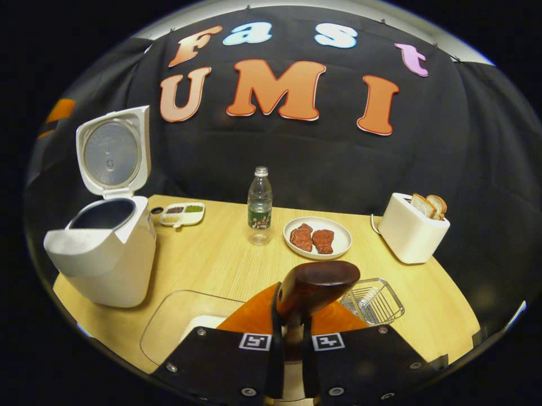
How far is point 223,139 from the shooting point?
2.368ft

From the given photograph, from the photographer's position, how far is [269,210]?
1.547 feet

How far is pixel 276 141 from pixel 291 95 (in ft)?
0.76

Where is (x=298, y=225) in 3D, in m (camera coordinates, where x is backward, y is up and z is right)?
(-0.579, -0.084, 0.088)

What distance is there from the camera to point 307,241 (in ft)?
1.62

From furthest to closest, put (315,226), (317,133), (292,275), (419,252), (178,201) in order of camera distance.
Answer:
(178,201) → (317,133) → (315,226) → (419,252) → (292,275)

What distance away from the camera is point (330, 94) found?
1.874 feet

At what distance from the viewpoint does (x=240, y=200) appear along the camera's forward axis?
85.7cm

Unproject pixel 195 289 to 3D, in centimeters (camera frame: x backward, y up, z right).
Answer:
(-32.6, -21.0, -17.0)

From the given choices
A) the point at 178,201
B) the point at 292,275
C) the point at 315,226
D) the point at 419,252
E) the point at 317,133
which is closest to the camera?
the point at 292,275

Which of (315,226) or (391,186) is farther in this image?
(391,186)

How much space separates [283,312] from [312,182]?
2.368 feet

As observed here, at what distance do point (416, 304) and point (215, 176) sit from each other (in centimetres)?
91.2

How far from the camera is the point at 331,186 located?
2.481 ft

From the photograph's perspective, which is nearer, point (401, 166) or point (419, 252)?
point (419, 252)

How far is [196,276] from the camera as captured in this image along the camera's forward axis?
0.37 meters

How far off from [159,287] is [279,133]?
0.71 m

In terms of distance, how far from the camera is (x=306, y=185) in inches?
30.35

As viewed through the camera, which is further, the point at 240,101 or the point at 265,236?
the point at 240,101

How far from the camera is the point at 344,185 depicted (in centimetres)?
74.5

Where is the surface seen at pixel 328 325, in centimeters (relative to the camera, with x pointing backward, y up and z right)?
(-7.2, -7.4, 2.9)

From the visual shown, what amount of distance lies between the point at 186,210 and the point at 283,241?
40.3cm

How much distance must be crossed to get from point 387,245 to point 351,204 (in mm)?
334
